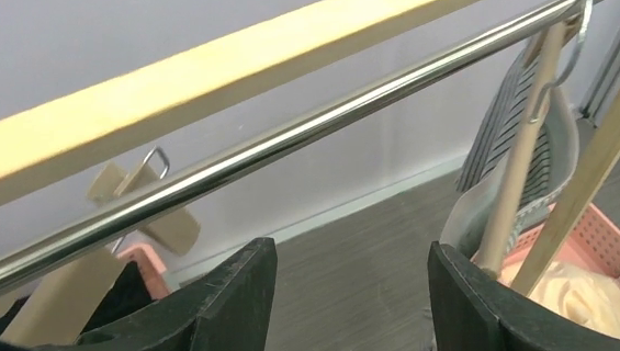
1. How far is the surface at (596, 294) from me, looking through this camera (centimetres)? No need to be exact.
59
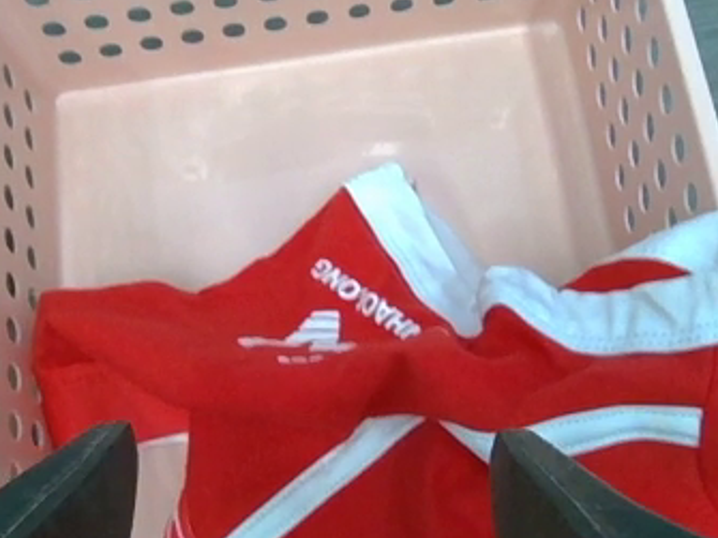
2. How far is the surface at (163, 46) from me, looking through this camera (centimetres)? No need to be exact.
33
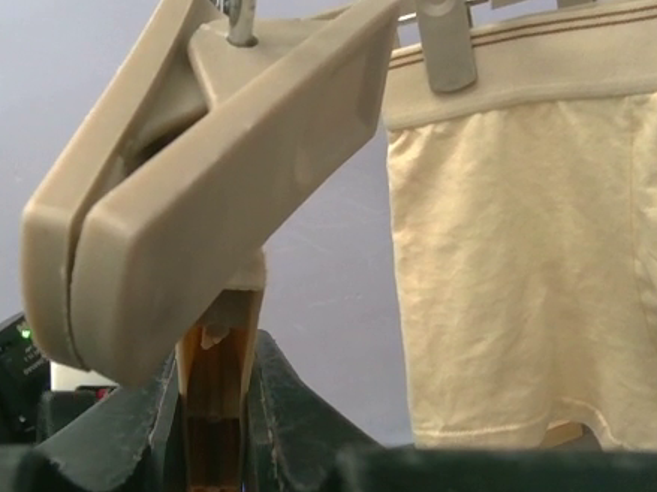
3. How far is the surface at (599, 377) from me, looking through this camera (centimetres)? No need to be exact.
35
